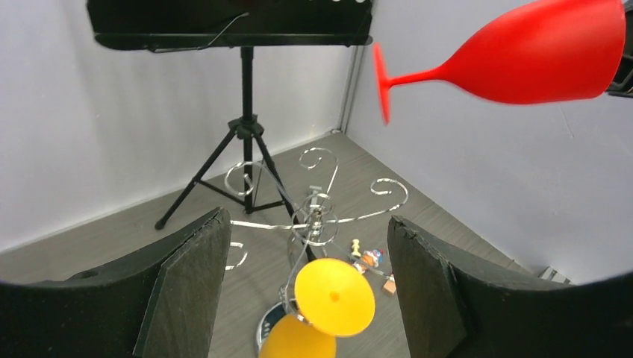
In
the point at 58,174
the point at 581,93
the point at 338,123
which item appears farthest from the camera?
the point at 338,123

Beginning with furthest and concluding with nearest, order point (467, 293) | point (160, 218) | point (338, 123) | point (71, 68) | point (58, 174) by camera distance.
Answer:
point (338, 123)
point (160, 218)
point (58, 174)
point (71, 68)
point (467, 293)

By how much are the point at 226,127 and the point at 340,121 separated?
1.449 ft

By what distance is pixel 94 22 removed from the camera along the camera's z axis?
38.2 centimetres

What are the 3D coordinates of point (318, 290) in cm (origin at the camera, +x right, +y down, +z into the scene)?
(0.2, 9.9, 28.6)

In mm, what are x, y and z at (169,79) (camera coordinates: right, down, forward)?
(-310, -211, 675)

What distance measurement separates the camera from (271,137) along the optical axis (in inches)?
37.84

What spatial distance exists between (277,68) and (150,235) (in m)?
0.51

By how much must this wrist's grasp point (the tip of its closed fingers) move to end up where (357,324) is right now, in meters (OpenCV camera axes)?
(0.038, 0.105, 0.124)

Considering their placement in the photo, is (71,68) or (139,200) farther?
(139,200)

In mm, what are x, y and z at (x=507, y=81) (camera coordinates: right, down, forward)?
(145, -75, 243)

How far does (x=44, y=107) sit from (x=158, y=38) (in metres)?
0.32

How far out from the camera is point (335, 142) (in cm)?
106.8

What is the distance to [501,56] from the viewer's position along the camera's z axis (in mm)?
237

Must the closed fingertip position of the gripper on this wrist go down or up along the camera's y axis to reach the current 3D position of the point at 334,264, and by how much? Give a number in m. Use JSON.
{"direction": "down", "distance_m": 0.063}

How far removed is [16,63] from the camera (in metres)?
0.51

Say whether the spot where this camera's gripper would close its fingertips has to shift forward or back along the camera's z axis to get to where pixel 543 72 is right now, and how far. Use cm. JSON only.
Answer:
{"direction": "forward", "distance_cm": 8.1}

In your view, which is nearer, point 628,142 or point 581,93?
point 581,93

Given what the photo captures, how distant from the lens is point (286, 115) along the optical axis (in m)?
0.95

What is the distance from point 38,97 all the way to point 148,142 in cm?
20.9

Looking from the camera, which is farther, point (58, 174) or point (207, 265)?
point (58, 174)

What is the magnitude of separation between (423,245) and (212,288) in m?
0.08

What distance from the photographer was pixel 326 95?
101.4 cm

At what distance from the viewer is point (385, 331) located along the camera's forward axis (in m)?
0.61

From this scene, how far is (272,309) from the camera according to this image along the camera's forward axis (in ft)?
2.00

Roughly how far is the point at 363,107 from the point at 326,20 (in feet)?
1.88

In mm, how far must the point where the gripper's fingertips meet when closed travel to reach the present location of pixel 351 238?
643
